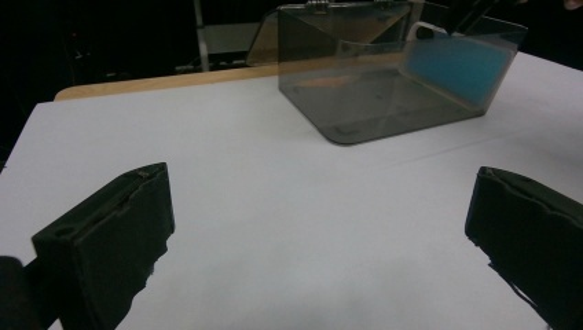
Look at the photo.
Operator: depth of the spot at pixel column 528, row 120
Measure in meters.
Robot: 0.360 m
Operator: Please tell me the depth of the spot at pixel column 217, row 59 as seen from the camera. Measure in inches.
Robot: 67.9 in
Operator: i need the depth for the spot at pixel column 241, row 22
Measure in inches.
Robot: 65.0 in
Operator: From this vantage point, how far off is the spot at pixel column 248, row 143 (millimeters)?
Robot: 295 mm
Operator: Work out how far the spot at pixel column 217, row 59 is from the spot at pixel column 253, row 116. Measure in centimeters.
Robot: 154.1 cm
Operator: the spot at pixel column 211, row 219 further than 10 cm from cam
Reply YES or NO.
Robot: YES
